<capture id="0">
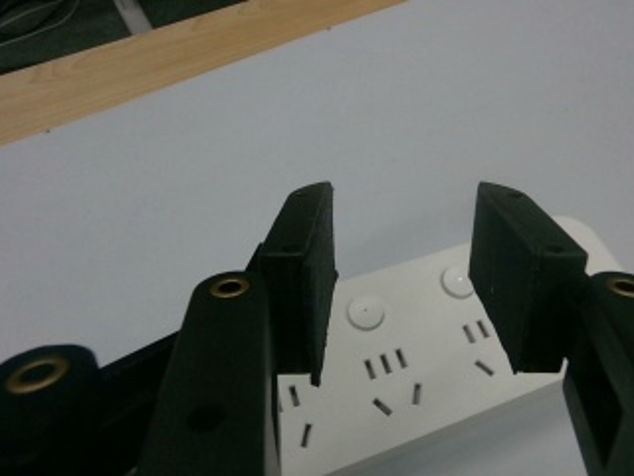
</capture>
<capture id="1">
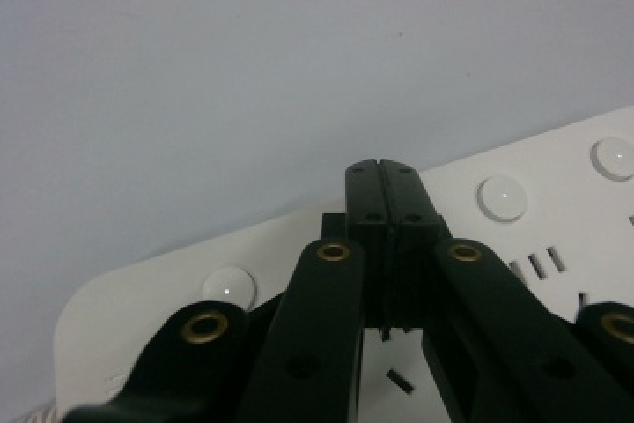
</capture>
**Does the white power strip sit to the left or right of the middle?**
right

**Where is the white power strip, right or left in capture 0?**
right

